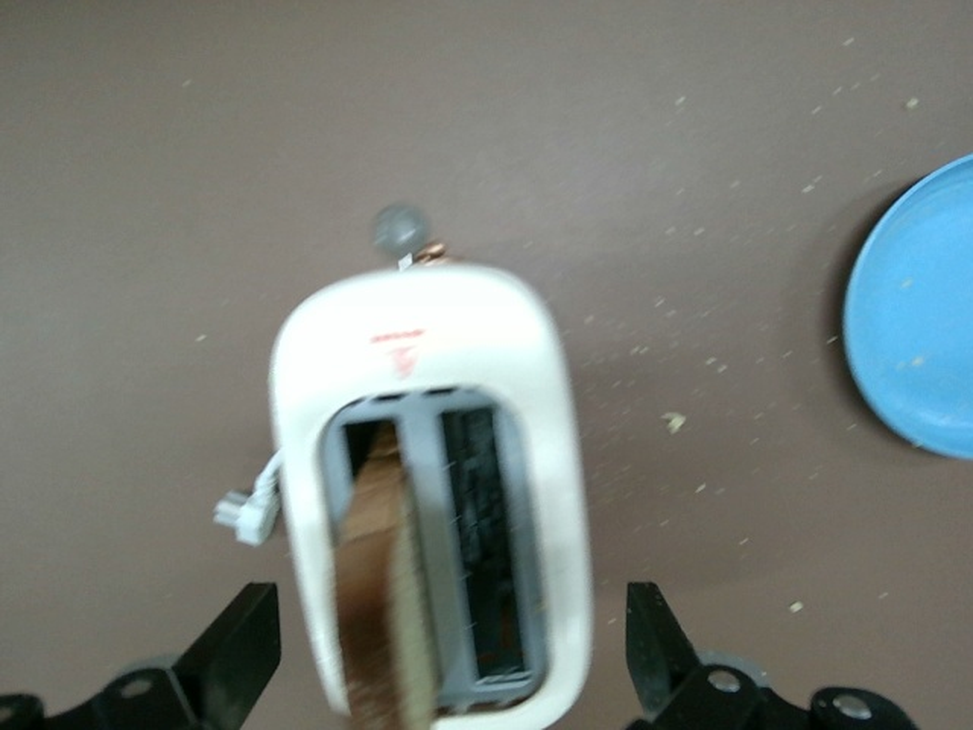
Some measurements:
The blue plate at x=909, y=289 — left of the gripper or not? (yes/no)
No

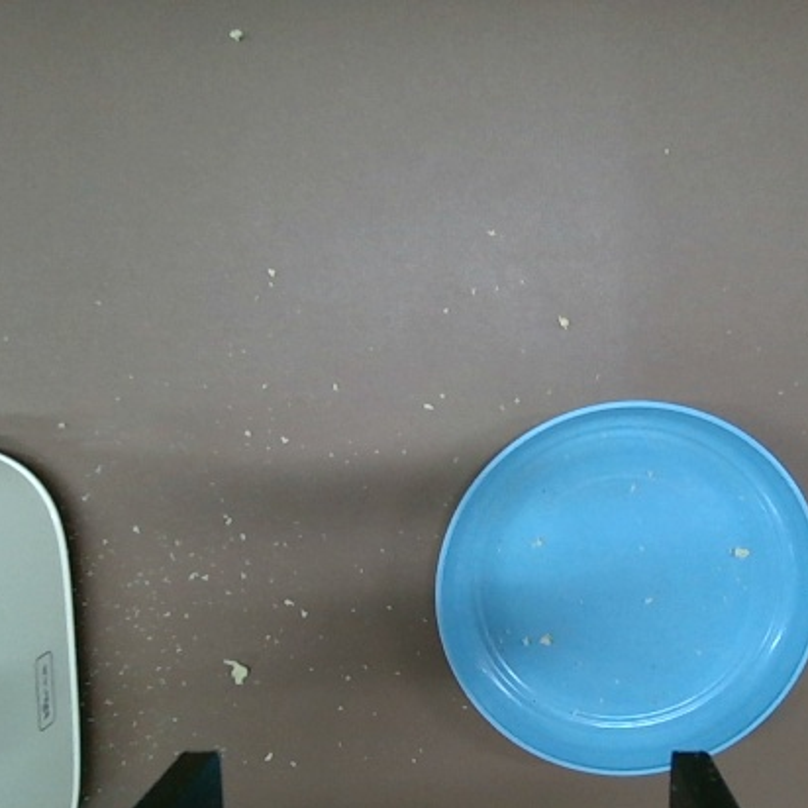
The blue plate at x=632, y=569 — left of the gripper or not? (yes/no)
No

